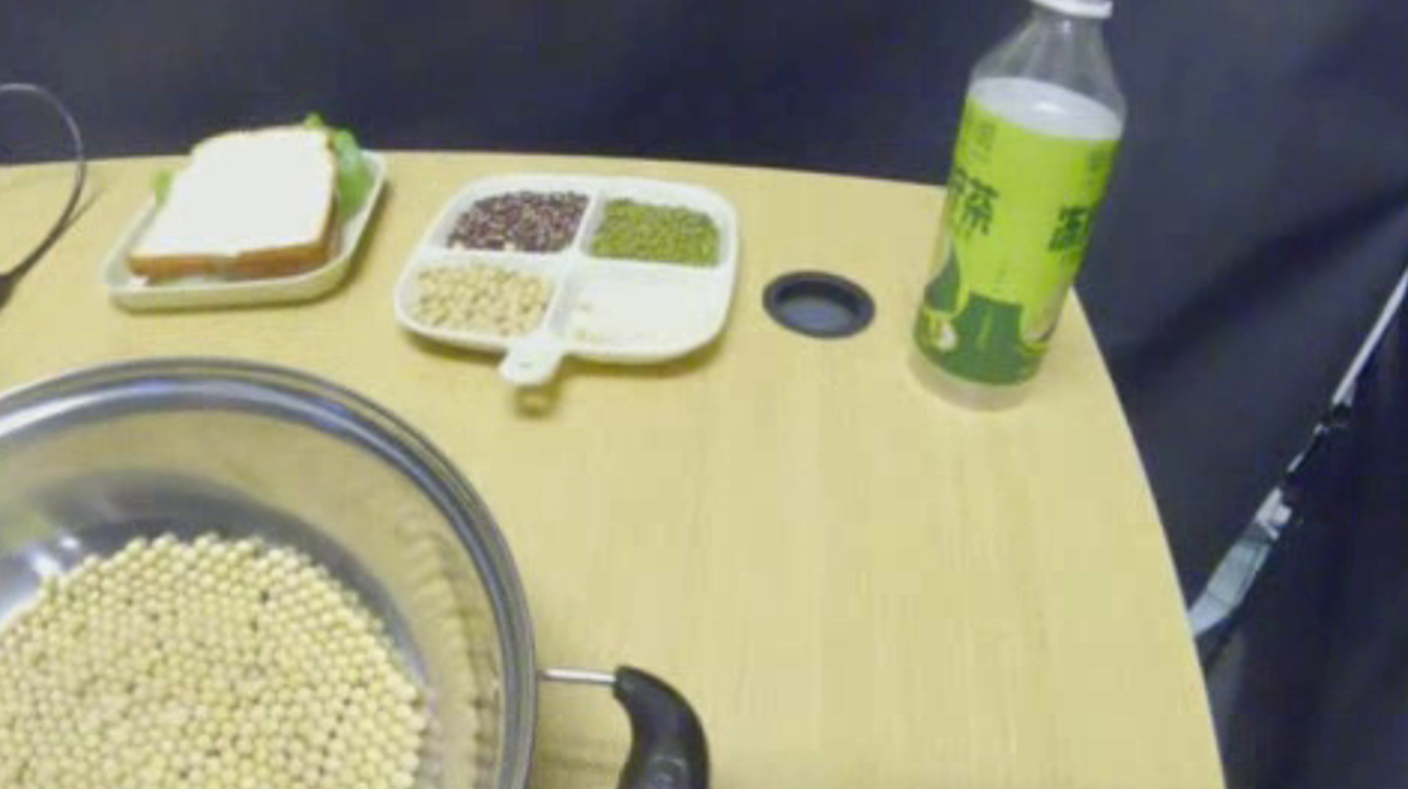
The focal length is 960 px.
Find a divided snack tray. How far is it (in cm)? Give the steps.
Location: (632, 312)
Opposite edges: (399, 280), (736, 280)
Size in the image = 736 - 399 = 337 px
Physical size: about 17.0 cm
Distance = focal length * physical size / size in the image = 960 * 17.0 / 337 = 48.4 cm
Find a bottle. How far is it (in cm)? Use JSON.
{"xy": [1044, 112], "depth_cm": 30.0}
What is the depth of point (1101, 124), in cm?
29.7
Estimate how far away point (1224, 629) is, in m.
0.95
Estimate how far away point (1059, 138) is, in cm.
30.2
